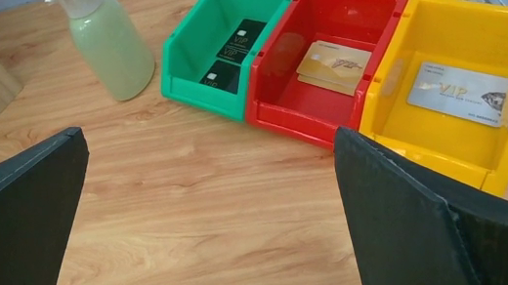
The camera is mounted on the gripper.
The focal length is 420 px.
Operator: If the card at <465, 94> were knocked directly away from the pale green bottle at <114, 51>, would it slide toward the right or left edge of the picture?
Robot: right
Operator: Suppose the pale green bottle at <114, 51> leans over sideways onto the card at <465, 94>. Which side of the pale green bottle at <114, 51> should be propped, left or right, camera's view?
Robot: right
Operator: If the robot collected items in top-down order as shown in the photo, which of the pale green bottle at <114, 51> or the card at <465, 94> would be collected later?
Robot: the card
